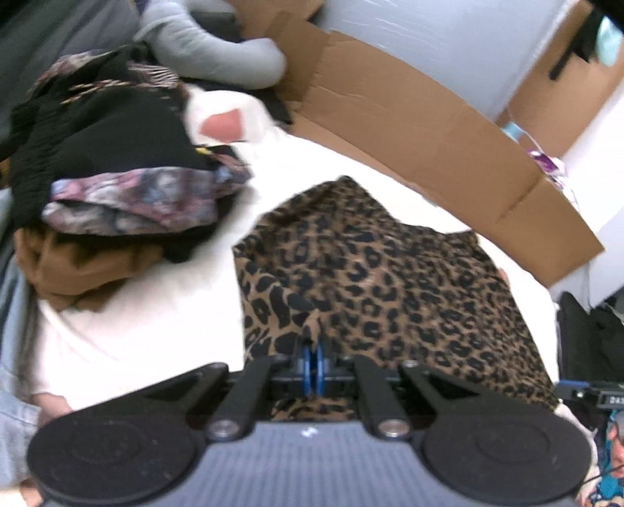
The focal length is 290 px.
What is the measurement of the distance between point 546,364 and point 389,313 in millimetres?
398

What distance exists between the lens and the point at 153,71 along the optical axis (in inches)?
10.06

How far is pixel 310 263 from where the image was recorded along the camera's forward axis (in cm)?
27.5

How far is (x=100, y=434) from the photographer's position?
0.047m

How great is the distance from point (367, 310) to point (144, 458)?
9.76 inches

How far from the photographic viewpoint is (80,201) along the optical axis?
0.149m

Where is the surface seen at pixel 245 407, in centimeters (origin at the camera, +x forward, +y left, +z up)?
(6.7, 1.6, -3.4)

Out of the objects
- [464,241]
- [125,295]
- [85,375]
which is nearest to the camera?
[85,375]

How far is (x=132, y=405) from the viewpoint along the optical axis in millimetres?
60

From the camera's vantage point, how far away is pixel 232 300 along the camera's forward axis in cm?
26.9

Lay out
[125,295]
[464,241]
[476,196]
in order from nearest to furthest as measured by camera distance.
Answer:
1. [125,295]
2. [464,241]
3. [476,196]

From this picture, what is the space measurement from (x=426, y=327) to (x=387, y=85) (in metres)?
0.448

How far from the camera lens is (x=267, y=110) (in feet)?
1.432

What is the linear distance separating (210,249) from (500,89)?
0.619m

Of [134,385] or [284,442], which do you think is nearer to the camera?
[284,442]

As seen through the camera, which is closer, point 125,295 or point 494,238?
point 125,295

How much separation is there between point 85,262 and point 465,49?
65.5cm

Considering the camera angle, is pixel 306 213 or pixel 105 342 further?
pixel 306 213

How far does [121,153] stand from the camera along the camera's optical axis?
171 millimetres

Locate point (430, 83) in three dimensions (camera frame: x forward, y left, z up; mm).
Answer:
(418, -224, 354)

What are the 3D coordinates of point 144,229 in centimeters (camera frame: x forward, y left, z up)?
(19.2, 12.5, 3.4)

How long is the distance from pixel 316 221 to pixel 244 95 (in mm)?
245

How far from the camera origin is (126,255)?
0.205 m
